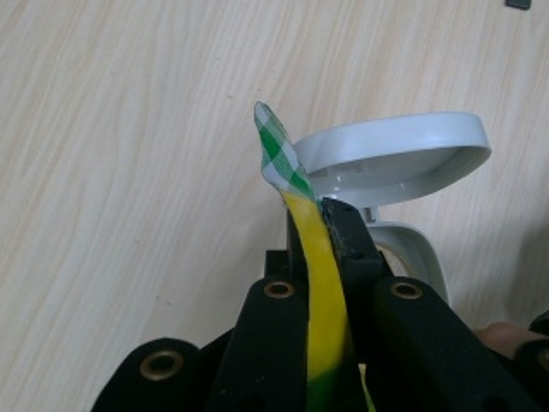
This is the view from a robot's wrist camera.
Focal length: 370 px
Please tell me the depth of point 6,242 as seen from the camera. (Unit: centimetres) approx. 29 centimetres
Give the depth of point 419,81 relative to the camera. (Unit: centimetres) approx. 30 centimetres
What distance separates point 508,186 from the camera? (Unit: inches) approx. 11 inches
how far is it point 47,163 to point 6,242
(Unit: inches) approx. 3 inches
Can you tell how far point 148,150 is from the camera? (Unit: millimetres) approx. 296 millimetres
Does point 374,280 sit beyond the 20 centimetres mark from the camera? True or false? false
